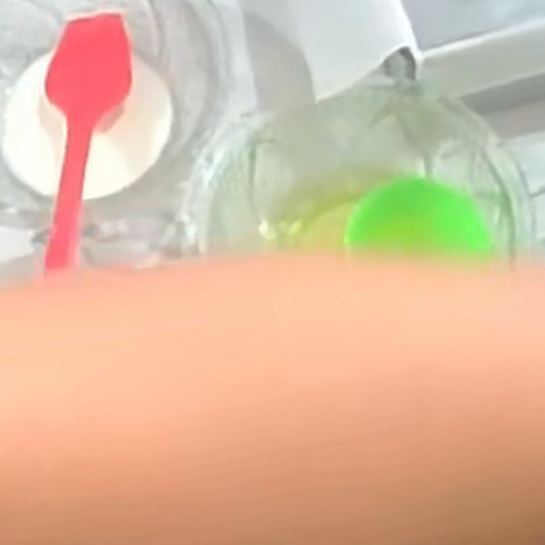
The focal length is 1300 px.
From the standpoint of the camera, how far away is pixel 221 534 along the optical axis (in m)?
0.208

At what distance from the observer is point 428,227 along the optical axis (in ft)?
1.546

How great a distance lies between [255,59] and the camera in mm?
550

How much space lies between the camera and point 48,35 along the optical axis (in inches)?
21.10

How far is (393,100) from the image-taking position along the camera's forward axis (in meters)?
0.497

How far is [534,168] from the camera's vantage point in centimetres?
51.2

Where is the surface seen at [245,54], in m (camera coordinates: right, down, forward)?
(-0.011, -0.092, 0.550)

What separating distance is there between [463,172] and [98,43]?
6.24 inches

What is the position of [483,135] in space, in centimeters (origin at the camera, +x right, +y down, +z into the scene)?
(7.7, -5.0, 47.3)

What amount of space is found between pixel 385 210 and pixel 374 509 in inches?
10.75

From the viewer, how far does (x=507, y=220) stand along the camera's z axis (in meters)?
0.469

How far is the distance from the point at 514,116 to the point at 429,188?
57mm

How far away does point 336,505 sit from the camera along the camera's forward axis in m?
0.209

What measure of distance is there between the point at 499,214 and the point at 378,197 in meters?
0.045

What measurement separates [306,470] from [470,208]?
270 millimetres

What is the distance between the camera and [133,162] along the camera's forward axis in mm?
521

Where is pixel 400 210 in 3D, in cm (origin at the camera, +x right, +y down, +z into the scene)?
(4.7, -2.3, 47.4)
